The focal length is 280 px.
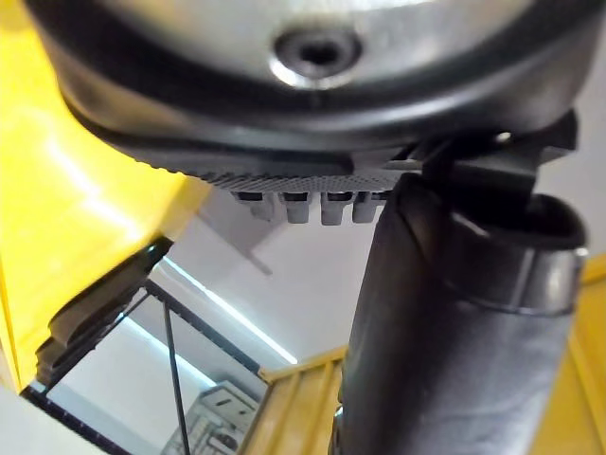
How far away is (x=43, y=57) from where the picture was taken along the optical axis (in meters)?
0.124

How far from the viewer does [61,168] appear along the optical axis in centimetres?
18.7

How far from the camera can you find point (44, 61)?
0.415ft

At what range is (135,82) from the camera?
0.145 feet

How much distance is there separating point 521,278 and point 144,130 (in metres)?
0.070

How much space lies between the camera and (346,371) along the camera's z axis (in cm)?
8.3

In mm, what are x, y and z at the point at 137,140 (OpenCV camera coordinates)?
(-35, -20, 55)

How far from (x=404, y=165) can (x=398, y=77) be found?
0.073ft

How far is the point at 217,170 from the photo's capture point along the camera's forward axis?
66mm

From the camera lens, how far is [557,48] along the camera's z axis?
0.039 m

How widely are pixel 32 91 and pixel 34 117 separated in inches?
0.68

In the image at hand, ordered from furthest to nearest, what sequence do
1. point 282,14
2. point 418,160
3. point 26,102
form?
1. point 26,102
2. point 418,160
3. point 282,14

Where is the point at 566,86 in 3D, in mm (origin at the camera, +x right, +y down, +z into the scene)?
(40, -25, 45)

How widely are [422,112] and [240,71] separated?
0.030 m

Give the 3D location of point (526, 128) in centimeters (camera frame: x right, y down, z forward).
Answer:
(3.7, -2.0, 5.0)

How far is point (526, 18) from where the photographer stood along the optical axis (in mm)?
37

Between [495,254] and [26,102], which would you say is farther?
[26,102]

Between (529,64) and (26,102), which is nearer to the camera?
(529,64)

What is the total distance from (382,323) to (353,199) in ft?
0.194

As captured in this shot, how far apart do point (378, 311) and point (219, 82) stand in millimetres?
55

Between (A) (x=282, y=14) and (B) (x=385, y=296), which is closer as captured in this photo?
(A) (x=282, y=14)

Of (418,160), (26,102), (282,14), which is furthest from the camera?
(26,102)

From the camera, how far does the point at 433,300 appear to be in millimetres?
52
